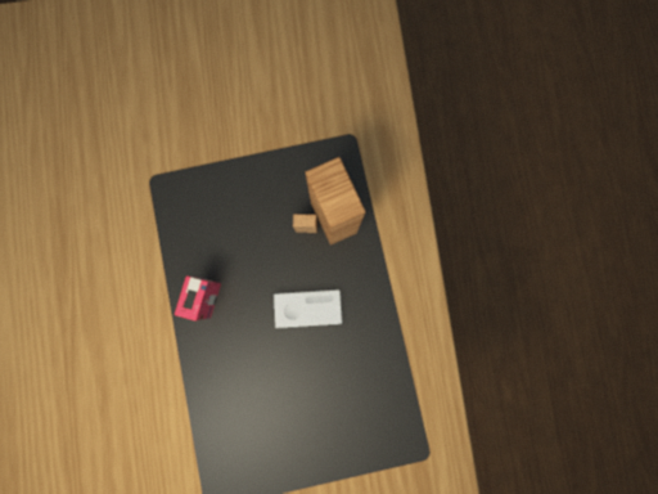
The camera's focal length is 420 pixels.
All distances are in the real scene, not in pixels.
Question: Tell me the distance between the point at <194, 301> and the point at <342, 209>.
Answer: 25 cm.

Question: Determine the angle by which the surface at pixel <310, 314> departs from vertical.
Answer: 90 deg.

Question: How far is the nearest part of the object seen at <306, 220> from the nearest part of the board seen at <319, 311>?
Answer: 9 cm.

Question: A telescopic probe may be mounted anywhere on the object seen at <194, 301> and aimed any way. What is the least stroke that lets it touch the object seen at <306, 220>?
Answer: 14 cm.

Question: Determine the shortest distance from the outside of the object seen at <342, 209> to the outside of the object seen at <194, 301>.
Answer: 18 cm.

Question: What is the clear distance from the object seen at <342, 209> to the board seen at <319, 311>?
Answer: 7 cm.

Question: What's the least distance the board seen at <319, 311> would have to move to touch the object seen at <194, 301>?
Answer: 9 cm.

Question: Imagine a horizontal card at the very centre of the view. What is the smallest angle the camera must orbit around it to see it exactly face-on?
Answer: 7 deg.

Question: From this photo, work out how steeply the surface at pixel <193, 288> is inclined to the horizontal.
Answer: 0 deg.

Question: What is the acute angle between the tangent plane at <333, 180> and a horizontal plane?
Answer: 0 deg.

